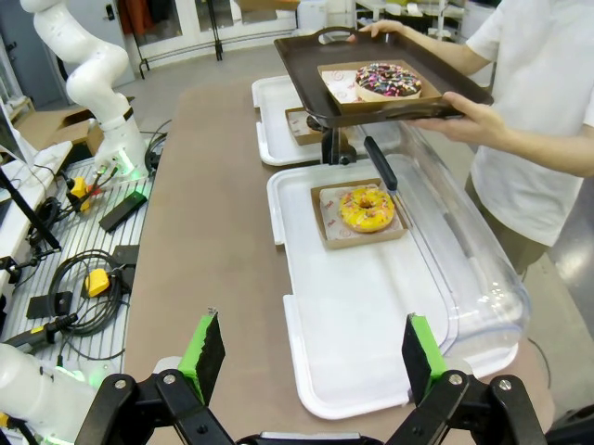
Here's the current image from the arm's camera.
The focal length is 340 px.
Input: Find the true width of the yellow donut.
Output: It measures about 9.1 cm.
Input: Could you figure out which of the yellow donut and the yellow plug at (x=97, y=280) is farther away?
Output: I'd go with the yellow plug.
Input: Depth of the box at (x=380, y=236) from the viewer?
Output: Roughly 53.1 cm from the viewpoint.
